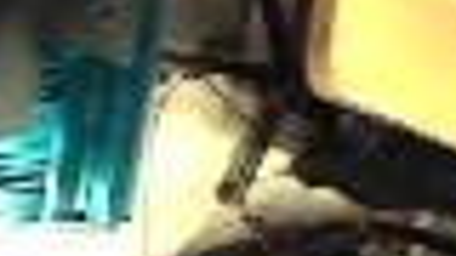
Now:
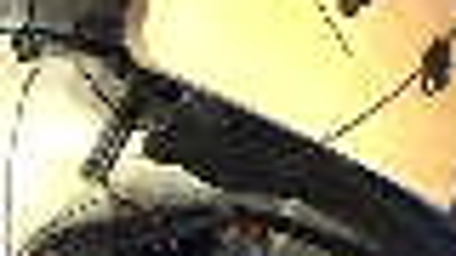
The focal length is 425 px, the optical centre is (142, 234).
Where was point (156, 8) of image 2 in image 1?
[333, 33]
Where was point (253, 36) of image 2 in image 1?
[423, 56]
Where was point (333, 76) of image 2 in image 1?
out of view
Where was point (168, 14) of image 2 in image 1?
[346, 42]
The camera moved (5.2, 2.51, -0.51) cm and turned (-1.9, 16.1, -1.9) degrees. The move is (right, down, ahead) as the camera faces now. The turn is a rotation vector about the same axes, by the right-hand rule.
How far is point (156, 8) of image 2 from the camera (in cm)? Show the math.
Match in image 1: (333, 33)
Lens distortion: too large to triangulate
Depth by eye ~ 30.2 cm
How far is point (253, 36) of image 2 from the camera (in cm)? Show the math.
Match in image 1: (423, 56)
Lens distortion: too large to triangulate
Depth by eye ~ 37.9 cm
